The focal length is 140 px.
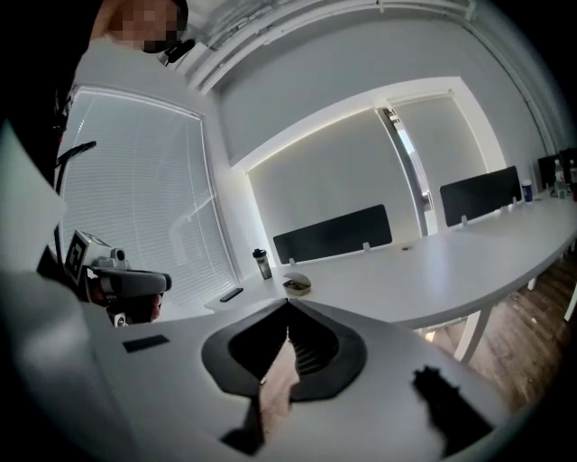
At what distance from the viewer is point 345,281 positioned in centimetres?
52.3

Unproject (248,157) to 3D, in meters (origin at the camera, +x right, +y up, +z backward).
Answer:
(-0.385, 0.667, -1.131)

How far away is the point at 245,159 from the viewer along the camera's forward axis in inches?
44.89

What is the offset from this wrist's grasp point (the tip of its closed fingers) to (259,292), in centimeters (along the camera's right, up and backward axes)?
(-16.1, -28.5, -58.1)

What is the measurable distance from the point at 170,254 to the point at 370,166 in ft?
4.719

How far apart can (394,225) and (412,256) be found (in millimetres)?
439

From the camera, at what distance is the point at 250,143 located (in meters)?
1.085

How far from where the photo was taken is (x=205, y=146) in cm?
100.1

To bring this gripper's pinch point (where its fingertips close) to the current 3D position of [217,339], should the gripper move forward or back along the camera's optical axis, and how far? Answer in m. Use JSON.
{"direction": "back", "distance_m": 0.055}

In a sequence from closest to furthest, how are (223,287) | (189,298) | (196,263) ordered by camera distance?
(189,298) → (196,263) → (223,287)

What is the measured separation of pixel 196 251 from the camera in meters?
0.793

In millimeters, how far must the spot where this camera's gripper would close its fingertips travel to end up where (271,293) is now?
595

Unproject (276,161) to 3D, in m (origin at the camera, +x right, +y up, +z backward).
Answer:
(-0.129, 0.627, -1.169)

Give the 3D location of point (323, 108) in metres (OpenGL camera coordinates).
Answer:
(0.237, 0.880, -0.778)

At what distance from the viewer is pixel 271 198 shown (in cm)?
123.4

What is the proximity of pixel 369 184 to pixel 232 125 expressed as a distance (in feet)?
4.744

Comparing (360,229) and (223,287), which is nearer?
(360,229)

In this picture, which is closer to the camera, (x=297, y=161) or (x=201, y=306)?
(x=201, y=306)

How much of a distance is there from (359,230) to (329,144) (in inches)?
27.95

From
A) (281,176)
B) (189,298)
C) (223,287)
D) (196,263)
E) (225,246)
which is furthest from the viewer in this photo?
(281,176)

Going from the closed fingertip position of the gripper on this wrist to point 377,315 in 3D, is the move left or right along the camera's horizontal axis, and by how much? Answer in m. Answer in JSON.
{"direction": "right", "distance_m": 0.232}

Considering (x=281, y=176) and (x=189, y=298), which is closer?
(x=189, y=298)

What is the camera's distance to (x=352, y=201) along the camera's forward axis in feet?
3.107

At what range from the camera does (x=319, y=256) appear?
0.915m

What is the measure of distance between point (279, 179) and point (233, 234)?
622 mm

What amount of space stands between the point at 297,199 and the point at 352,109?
863 mm

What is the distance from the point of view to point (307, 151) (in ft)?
3.395
